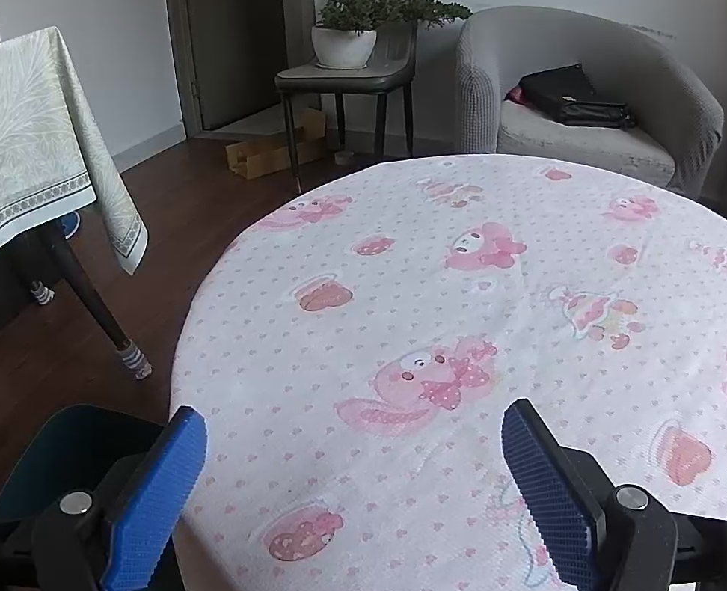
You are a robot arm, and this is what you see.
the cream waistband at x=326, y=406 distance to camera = No cream waistband visible.
relative depth pixel x=123, y=207 wrt the pink cartoon cloth at x=540, y=348 = 43.7 cm.
